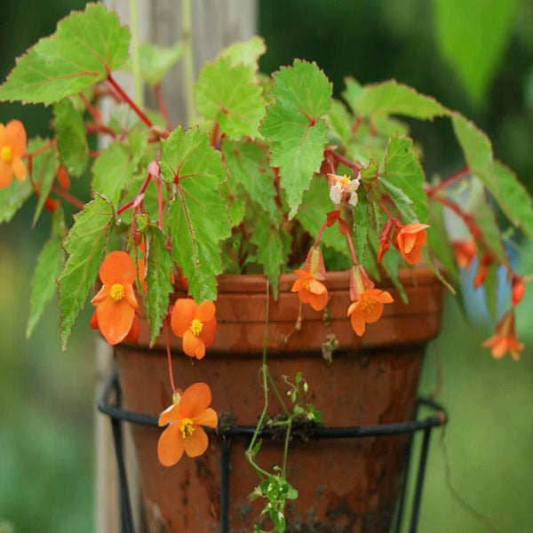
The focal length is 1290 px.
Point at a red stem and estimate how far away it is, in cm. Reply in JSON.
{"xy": [169, 355], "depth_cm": 71.4}
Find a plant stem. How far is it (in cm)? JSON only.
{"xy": [130, 101], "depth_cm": 80.4}
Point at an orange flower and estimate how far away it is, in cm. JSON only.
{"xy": [115, 297], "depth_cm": 68.8}
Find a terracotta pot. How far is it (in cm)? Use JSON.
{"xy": [334, 392], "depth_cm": 79.1}
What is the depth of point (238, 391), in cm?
78.2
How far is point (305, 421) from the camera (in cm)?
77.3
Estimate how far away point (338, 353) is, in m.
0.79
